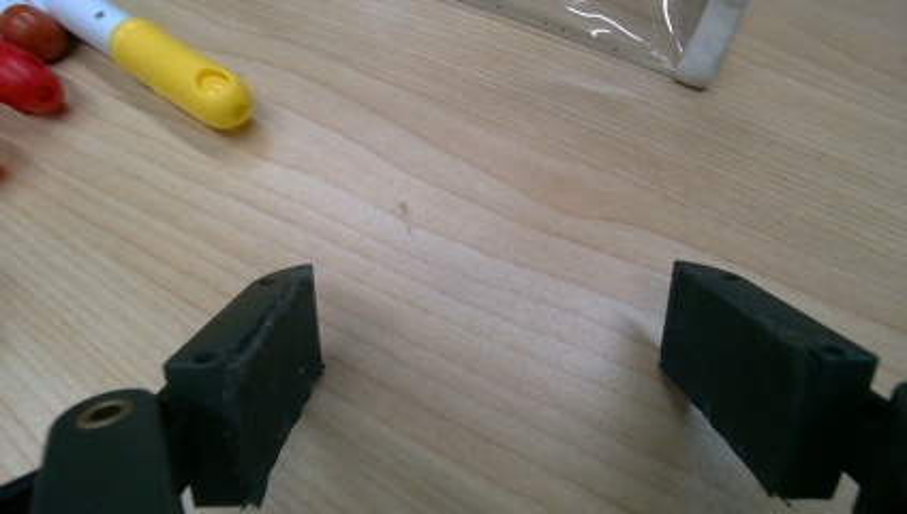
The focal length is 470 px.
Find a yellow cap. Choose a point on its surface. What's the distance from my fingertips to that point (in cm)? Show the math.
Where the fingertips would meet: at (489, 284), depth: about 11.2 cm
Yellow cap: at (167, 67), depth: about 12.7 cm
Ahead = object depth - fingertip depth = 12.7 - 11.2 = 1.5 cm
Right of the fingertips: about -8.7 cm
Down from the fingertips: about -5.9 cm
Straight-line distance = sqrt(ahead^2 + right^2 + down^2) = sqrt(1.5^2 + (-8.7)^2 + (-5.9)^2) = 10.6 cm
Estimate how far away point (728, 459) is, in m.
0.093
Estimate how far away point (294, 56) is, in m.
0.152
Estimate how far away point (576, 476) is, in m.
0.092
